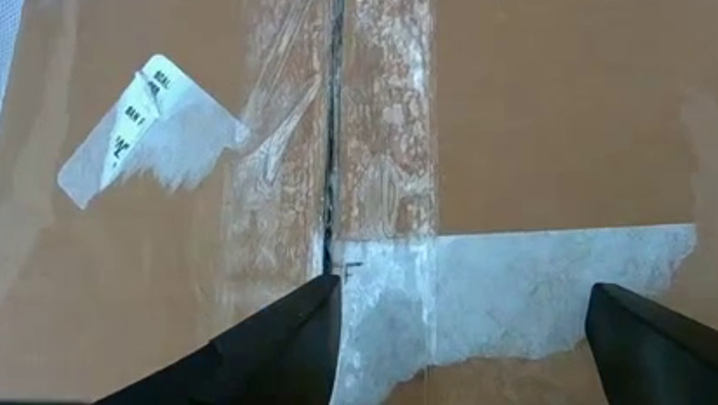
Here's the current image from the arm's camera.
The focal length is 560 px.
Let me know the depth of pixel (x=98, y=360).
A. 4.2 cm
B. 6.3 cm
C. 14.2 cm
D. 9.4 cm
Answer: C
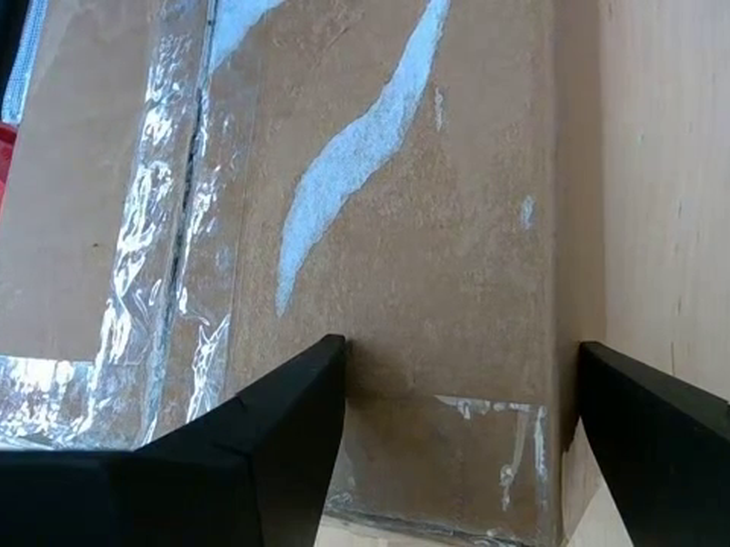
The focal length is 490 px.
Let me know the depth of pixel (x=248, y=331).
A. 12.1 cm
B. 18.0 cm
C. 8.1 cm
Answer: A
